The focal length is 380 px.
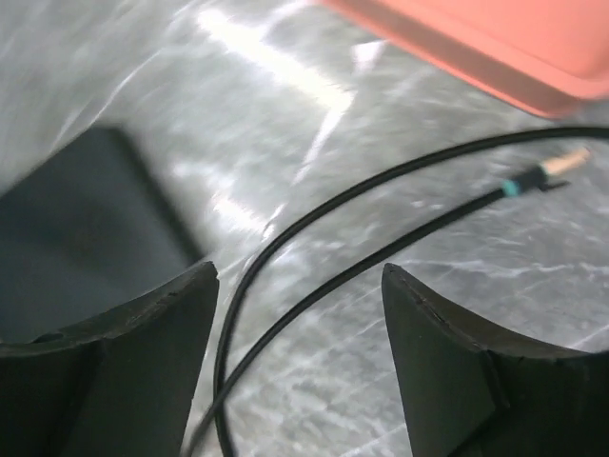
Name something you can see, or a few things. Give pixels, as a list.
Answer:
- black cable [302, 224]

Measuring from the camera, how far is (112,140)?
0.215m

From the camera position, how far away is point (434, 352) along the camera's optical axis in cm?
8.7

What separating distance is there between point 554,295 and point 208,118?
23.2cm

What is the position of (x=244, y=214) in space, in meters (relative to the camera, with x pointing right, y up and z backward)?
(-0.043, 0.007, -0.237)

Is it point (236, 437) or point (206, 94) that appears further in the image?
point (236, 437)

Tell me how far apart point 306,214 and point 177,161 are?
8.9 cm

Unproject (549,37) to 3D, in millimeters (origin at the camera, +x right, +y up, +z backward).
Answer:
(115, 92, -180)

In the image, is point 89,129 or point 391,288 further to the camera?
point 89,129

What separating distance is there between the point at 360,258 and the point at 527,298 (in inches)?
4.02

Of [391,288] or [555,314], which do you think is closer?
[391,288]

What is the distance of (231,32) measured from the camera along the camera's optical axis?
0.704 feet

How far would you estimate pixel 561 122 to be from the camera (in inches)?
7.83

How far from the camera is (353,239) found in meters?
0.230

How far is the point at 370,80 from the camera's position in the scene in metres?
0.209

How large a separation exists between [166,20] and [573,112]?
23.4 centimetres

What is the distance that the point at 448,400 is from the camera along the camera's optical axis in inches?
3.06

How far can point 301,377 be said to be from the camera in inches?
10.11
